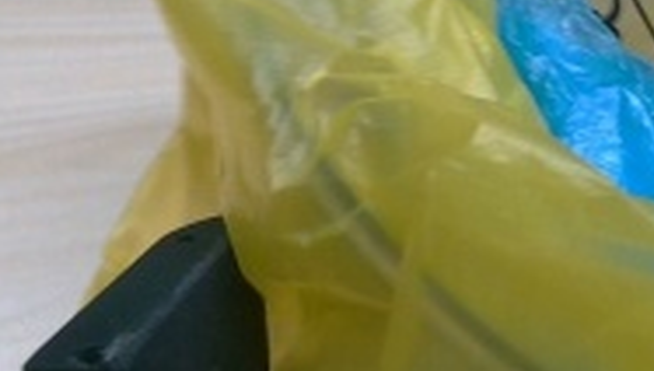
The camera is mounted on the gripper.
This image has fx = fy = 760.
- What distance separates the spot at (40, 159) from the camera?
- Approx. 286 mm
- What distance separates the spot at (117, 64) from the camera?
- Approx. 323 mm
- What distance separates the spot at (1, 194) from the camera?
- Approx. 274 mm
